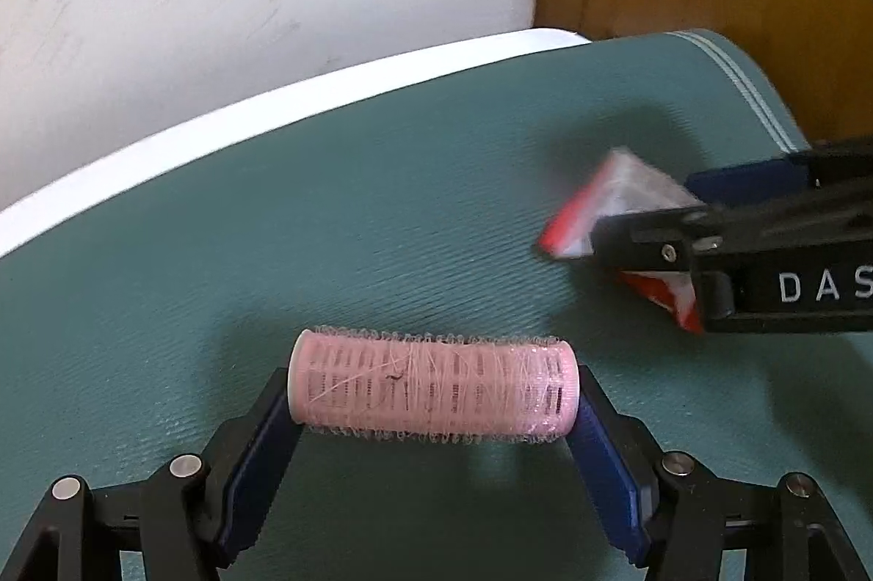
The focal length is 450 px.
Prompt: The cylindrical plastic hair roller — how wide is it in reality (cm)?
Response: 2.4

